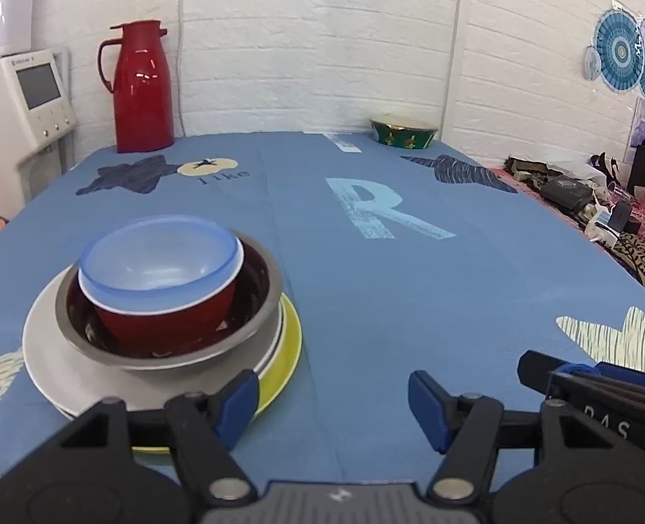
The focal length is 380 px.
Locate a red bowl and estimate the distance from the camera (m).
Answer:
(163, 321), 0.187 m

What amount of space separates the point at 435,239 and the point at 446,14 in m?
0.736

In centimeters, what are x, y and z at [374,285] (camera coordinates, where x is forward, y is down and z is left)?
(34.1, 2.1, -4.7)

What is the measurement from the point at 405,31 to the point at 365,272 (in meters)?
0.757

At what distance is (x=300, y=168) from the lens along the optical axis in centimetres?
62.6

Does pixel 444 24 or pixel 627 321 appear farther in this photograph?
pixel 444 24

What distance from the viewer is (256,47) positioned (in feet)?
2.564

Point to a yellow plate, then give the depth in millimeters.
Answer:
(288, 359), 230 millimeters

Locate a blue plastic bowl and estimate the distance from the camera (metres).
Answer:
(160, 265), 0.257 metres

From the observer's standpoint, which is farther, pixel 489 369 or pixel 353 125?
pixel 353 125

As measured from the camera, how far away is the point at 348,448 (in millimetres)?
197

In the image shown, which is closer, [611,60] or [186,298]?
[186,298]

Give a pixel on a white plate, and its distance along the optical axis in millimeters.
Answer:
(45, 354), 186 millimeters

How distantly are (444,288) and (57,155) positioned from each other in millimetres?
932

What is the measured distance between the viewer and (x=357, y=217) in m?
0.466

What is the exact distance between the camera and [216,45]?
0.762m

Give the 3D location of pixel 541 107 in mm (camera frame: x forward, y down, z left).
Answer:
(960, -485, -656)

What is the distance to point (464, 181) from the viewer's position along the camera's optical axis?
0.633 metres

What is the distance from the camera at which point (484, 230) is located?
461 millimetres

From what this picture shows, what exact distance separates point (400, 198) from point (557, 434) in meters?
0.484

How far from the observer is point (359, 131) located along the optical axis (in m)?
0.932

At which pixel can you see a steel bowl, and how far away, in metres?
[250, 326], 0.199 metres
